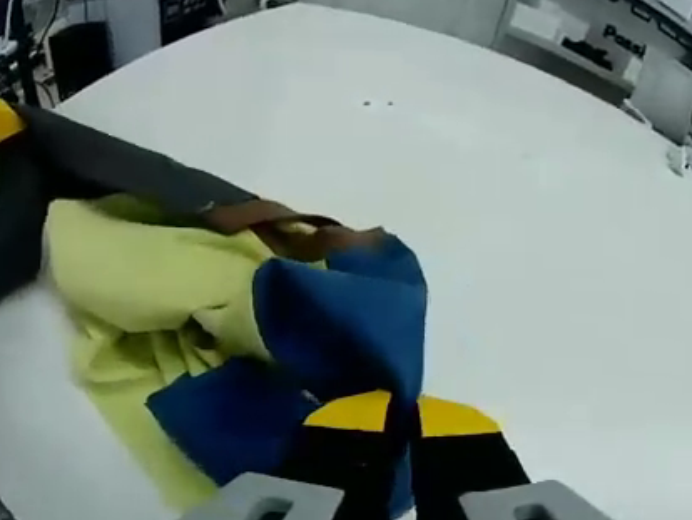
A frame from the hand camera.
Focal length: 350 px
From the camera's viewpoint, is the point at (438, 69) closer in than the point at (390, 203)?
No.
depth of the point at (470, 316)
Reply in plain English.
The point at (470, 316) appears at a camera distance of 258 mm.
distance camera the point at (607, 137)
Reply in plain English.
The z-distance from the camera to the point at (607, 137) is 548 mm.
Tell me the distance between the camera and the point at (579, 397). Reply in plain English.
In camera coordinates, the point at (579, 397) has a depth of 216 mm.
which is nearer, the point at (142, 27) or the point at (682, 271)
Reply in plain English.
Depth-wise, of the point at (142, 27) and the point at (682, 271), the nearer is the point at (682, 271).
